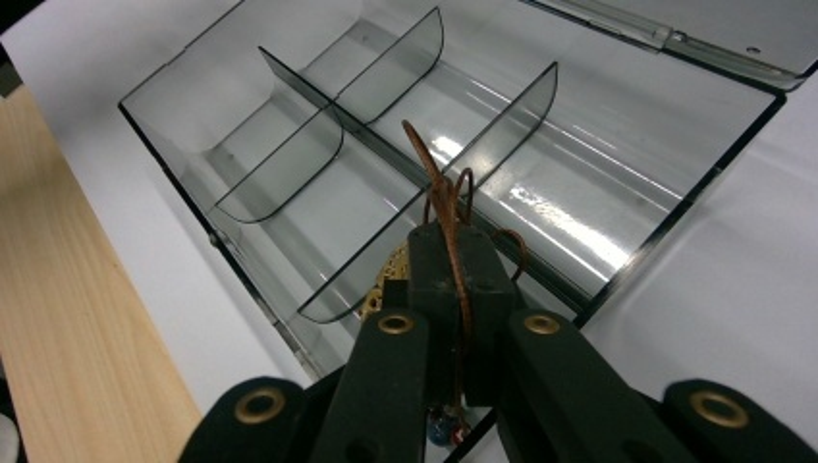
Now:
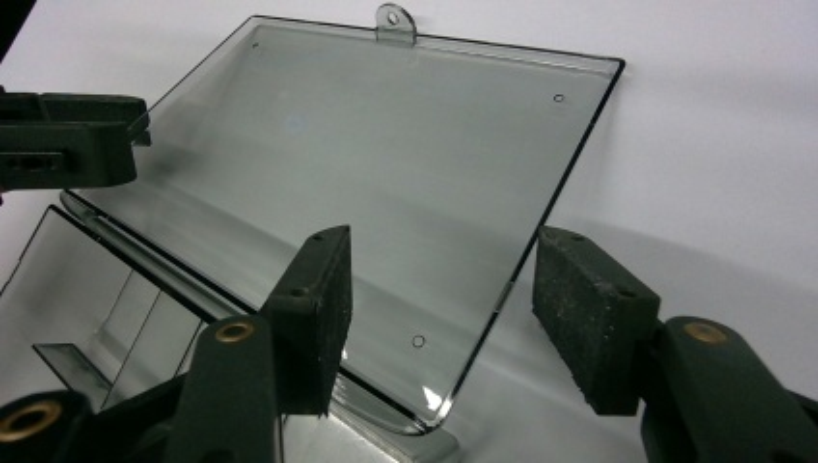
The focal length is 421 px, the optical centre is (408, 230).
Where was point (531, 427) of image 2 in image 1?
[775, 197]
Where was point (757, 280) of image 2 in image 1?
out of view
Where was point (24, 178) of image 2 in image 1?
moved
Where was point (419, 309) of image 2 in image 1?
[668, 100]
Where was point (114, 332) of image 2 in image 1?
[313, 77]
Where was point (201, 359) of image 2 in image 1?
on the gripper
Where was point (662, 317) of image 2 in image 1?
out of view
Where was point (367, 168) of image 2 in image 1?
out of view
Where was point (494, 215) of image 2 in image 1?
[763, 43]
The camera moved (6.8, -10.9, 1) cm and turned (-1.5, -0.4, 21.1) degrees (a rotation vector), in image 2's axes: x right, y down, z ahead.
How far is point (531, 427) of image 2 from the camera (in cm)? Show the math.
Match in image 1: (775, 197)
Lens distortion: small
Corrected for the turn = (775, 197) rotated by (1.5, 0.4, -21.1) degrees = (744, 54)
Disparity in y = 54 - 427 = -373 px
Pixels from centre = 54 - 230 = -176 px
Depth = (focal length × move down - pixels from centre × move ahead) / disparity = (421 × (-10.9) - (-176) × 1) / (-373) = (-4588.9 - (-176)) / (-373) = -4412.9 / (-373) = 11.8 cm
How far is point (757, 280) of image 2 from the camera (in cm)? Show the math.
Match in image 1: out of view, so can't triangulate
Depth by eye ≈ 10.5 cm
